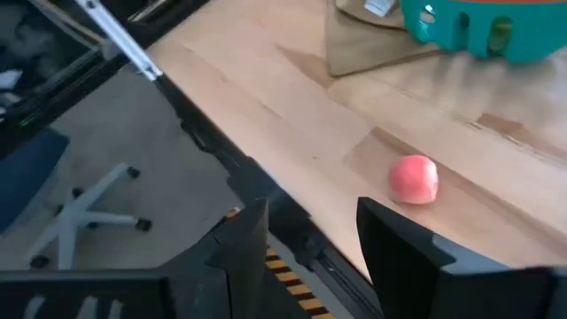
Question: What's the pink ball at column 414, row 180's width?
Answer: 3.0 centimeters.

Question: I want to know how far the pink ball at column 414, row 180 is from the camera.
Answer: 17.8 centimeters.

